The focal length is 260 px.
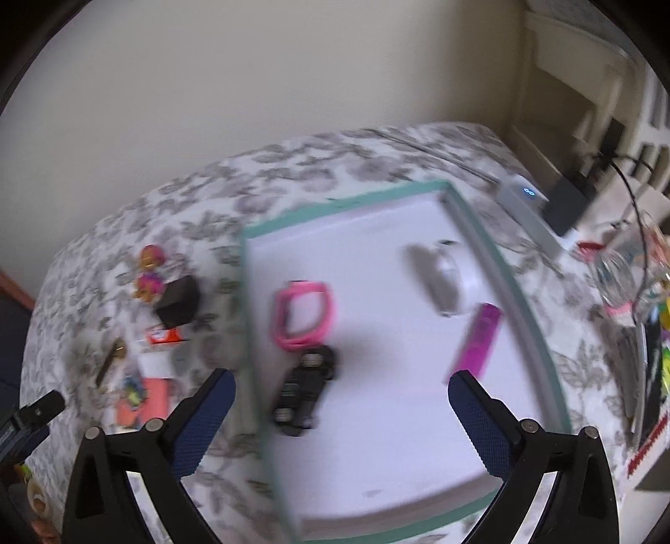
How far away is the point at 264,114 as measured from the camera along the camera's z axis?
13.11 inches

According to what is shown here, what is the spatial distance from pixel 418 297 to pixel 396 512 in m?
0.181

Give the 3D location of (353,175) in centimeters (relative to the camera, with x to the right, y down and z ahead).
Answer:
(1.7, -15.3, 30.4)

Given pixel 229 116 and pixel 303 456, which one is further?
pixel 229 116

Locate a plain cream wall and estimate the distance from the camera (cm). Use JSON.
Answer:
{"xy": [260, 84], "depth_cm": 28.7}

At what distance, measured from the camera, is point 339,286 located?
23.2cm

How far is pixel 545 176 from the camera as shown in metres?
0.299

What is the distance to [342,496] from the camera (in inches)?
5.98

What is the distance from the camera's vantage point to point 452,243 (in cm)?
19.1

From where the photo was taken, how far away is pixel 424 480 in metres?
0.149

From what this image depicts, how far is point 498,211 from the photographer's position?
0.253 m

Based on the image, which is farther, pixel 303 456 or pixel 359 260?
pixel 359 260

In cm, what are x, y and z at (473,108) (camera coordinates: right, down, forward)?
(25.2, -35.1, 34.0)

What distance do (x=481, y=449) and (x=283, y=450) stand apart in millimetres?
156

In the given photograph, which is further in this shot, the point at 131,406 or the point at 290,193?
the point at 290,193

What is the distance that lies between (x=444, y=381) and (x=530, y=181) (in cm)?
32.1

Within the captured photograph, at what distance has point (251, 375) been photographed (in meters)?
0.208

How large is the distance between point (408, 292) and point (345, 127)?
0.326 m
